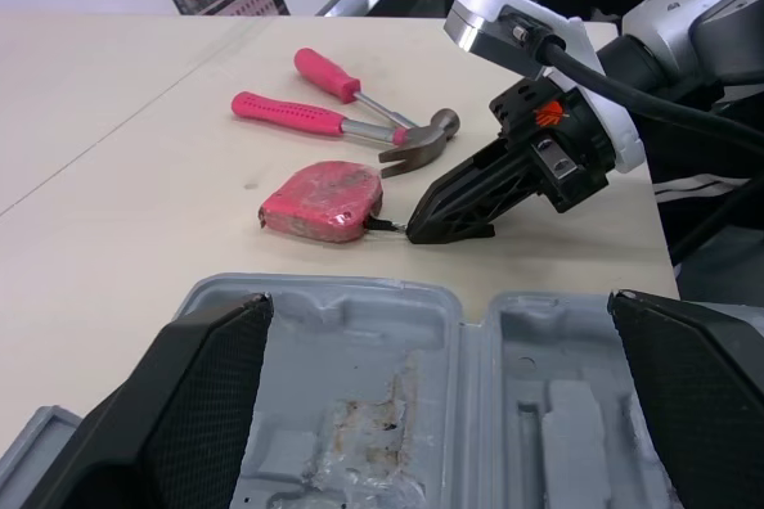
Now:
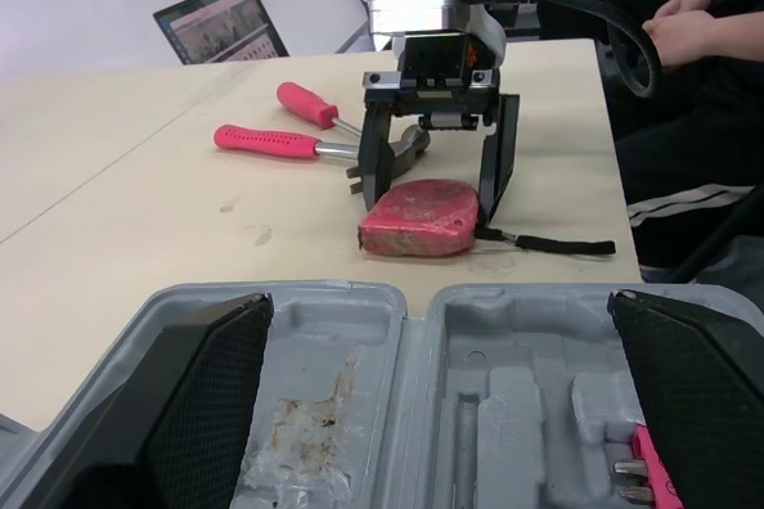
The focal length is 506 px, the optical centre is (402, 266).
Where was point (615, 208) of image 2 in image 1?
[648, 211]
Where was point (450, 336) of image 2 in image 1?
[504, 343]
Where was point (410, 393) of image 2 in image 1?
[474, 402]
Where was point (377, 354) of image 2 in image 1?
[434, 358]
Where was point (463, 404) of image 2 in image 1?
[522, 413]
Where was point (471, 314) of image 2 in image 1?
[524, 322]
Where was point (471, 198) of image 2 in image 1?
moved
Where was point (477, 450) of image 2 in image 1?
[544, 463]
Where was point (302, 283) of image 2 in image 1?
[353, 279]
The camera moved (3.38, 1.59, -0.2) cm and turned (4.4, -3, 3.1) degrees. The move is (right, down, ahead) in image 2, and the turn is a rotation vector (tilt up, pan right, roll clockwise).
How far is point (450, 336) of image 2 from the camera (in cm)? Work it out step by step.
Same point in image 1: (504, 343)
Lens distortion: small
With the camera's turn undone = (504, 343) rotated by (-4.4, 3, -3.1) degrees = (539, 378)
Parallax in x = 539 - 450 = 89 px
Pixels from centre = 539 - 402 = 137 px
Depth = (focal length * move right - pixels from centre * move ahead) / parallax = (506 * 3.38 - 137 * (-0.2)) / 89 = (1710.28 - (-27.4)) / 89 = 1737.68 / 89 = 19.5 cm
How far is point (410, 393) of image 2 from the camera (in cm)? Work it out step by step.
Same point in image 1: (474, 402)
Lens distortion: small
With the camera's turn undone = (474, 402) rotated by (-4.4, 3, -3.1) degrees = (512, 441)
Parallax in x = 512 - 410 = 102 px
Pixels from centre = 512 - 402 = 110 px
Depth = (focal length * move right - pixels from centre * move ahead) / parallax = (506 * 3.38 - 110 * (-0.2)) / 102 = (1710.28 - (-22)) / 102 = 1732.28 / 102 = 17.0 cm
